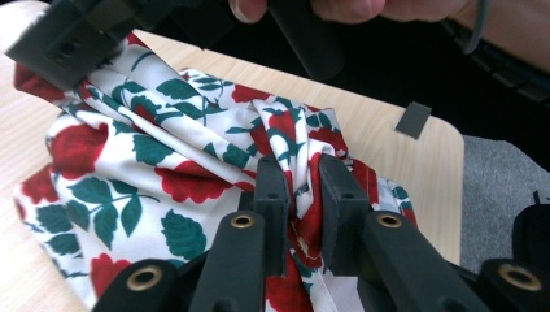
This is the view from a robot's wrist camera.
- how much behind the surface at (445, 182) is the surface at (465, 234)
[A] 44.0 cm [B] 78.1 cm
- [B]
- how much behind the surface at (288, 293) is the surface at (538, 196)
[A] 67.1 cm [B] 151.7 cm [C] 100.9 cm
- [C]
- how far is it the surface at (445, 182) to the surface at (288, 293)
[A] 11.0 cm [B] 25.8 cm [C] 16.9 cm [D] 39.5 cm
- [C]
